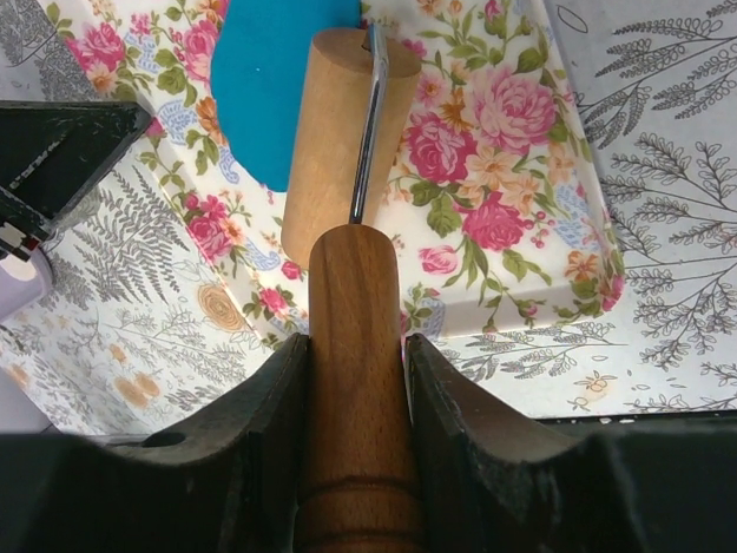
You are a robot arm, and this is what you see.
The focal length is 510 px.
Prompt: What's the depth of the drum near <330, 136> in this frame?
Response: About 18.2cm

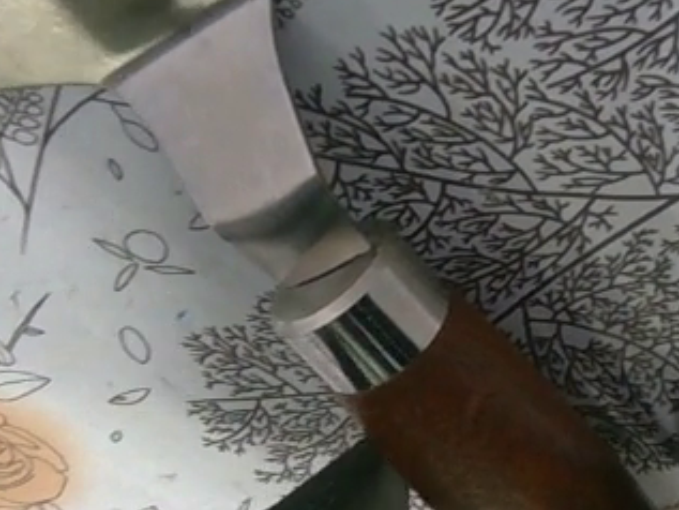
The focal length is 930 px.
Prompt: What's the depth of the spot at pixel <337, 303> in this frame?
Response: About 10.6cm

